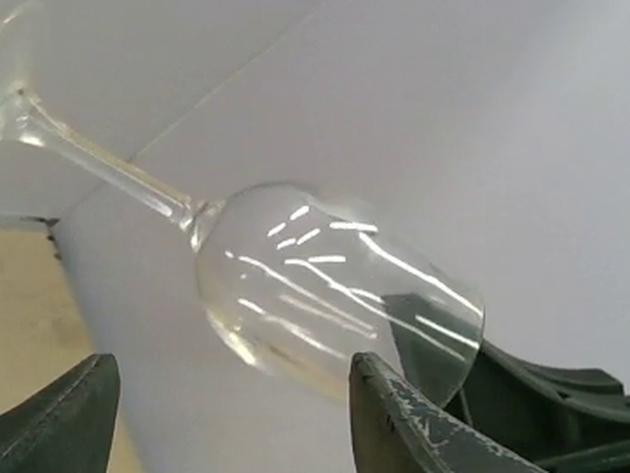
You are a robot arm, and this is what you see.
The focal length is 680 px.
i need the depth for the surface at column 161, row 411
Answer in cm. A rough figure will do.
83 cm or so.
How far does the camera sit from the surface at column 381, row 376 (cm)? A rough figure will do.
About 13 cm from the camera.
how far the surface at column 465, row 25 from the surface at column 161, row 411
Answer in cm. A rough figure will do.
About 57 cm apart.
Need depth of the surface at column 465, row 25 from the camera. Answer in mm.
Maybe 729 mm.
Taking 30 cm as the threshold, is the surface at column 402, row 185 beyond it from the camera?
Yes
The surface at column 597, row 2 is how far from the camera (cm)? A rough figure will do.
Approximately 68 cm.
